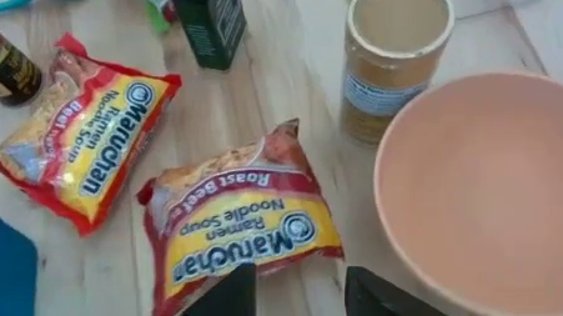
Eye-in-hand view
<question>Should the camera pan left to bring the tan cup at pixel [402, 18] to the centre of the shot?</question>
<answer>no</answer>
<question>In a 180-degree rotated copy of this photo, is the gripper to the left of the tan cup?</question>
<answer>no</answer>
